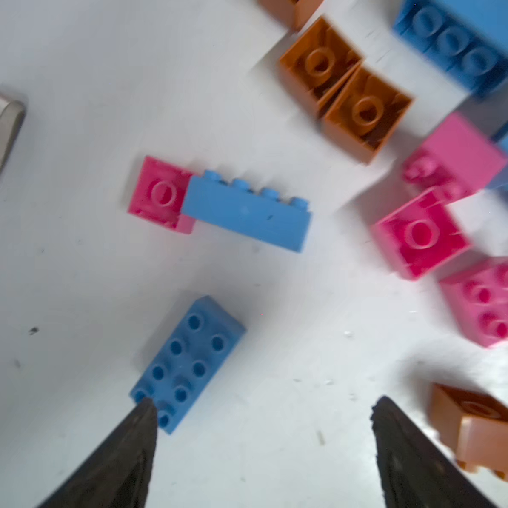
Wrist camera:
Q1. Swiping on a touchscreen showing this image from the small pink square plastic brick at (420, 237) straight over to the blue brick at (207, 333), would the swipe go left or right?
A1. Left

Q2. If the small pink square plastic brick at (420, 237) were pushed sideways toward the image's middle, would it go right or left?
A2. Left

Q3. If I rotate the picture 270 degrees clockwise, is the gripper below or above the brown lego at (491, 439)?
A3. Below

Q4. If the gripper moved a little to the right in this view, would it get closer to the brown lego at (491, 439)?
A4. Yes

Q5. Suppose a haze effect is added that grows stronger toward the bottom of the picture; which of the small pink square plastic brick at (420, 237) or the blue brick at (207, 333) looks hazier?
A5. The blue brick

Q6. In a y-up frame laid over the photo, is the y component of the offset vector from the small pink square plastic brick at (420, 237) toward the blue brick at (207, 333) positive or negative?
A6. Negative

